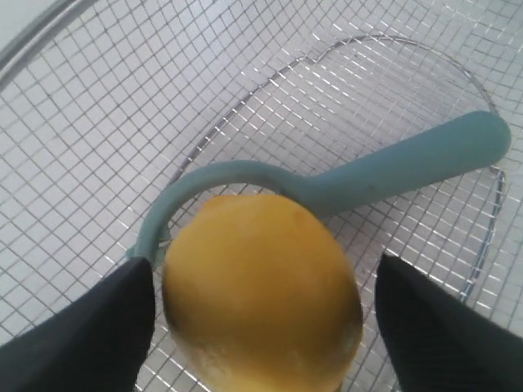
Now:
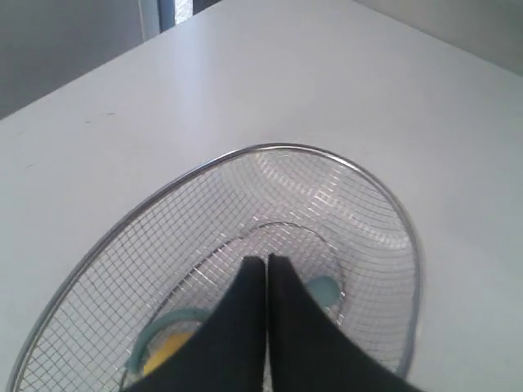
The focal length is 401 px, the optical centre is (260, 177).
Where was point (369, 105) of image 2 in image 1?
out of view
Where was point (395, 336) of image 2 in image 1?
out of view
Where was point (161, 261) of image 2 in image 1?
[183, 86]
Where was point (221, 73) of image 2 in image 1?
out of view
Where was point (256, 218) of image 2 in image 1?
[338, 27]
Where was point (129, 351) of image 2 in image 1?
[137, 231]
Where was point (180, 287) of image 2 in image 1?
[217, 133]
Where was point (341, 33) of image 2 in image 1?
out of view
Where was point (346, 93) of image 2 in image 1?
out of view
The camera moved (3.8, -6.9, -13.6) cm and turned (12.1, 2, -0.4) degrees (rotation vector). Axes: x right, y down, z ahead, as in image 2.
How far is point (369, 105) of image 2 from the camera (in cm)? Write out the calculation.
Same point in image 1: out of view, so can't triangulate
Depth by eye ≈ 48.8 cm
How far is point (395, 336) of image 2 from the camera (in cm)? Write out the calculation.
Same point in image 1: out of view, so can't triangulate
Depth by eye ≈ 27.5 cm
